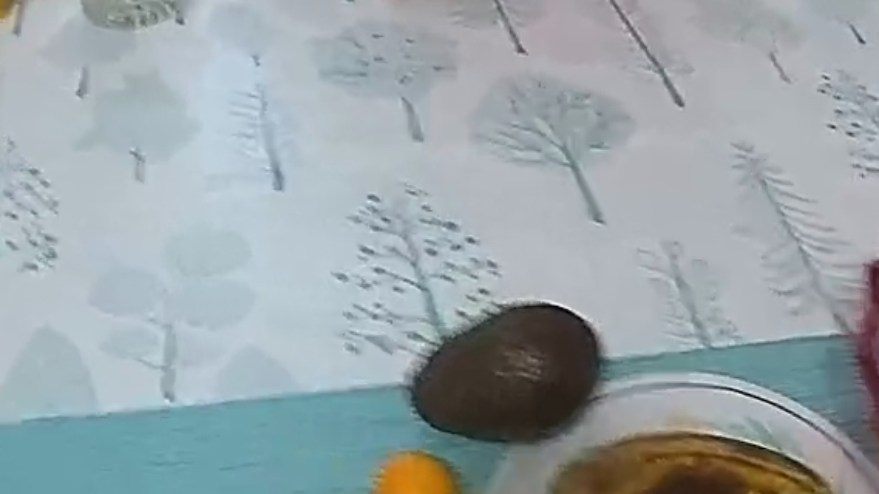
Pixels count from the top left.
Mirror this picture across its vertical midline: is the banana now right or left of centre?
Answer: Left
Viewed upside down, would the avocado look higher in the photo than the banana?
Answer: No
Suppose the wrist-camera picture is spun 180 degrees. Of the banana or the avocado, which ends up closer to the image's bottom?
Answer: The avocado
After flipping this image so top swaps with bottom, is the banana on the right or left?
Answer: Right
